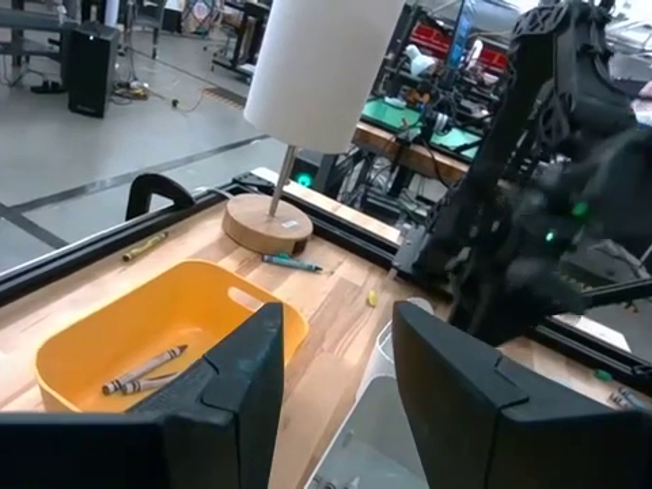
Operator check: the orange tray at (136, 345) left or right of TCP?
Left.
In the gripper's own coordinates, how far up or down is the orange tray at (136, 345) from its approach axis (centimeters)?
Down by 16.7 centimeters.
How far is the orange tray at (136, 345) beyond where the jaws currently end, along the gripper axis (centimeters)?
25.1 centimeters.
